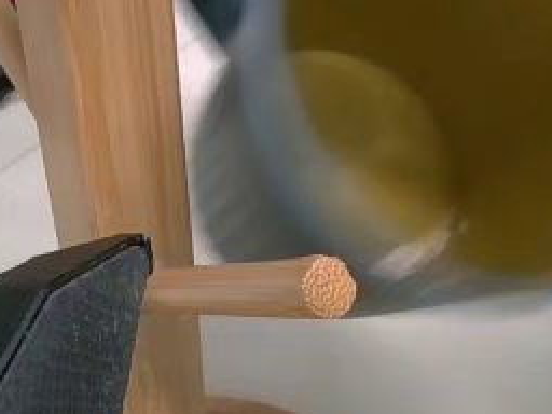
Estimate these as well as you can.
Distance, the surface at (378, 177) to the surface at (1, 337)? (in metres) Answer: 0.135
Estimate depth: the surface at (171, 70). (in metres) Answer: 0.161
how far away is the surface at (391, 119) from the camera in this shot
(in metres) Answer: 0.203
